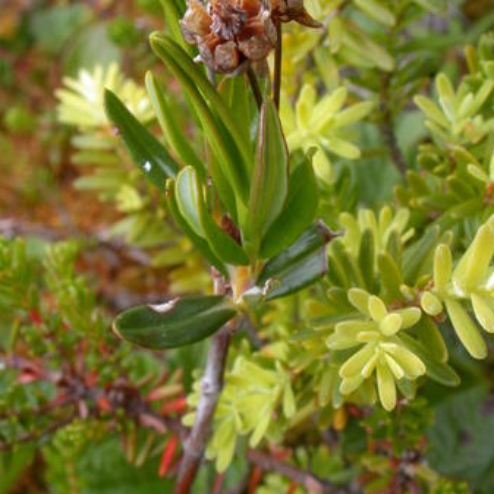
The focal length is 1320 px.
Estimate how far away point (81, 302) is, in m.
0.10
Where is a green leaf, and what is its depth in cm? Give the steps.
Position in the image: (205, 119)
Opposite edges: (157, 34), (247, 198)
Size in the image = sqrt((247 - 157)**2 + (198 - 34)**2) = 187 px
Actual size ~ 1.1 cm
Depth = focal length * actual size / size in the image = 1320 * 1.1 / 187 = 7.8 cm
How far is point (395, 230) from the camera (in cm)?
9.2
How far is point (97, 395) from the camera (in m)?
0.11
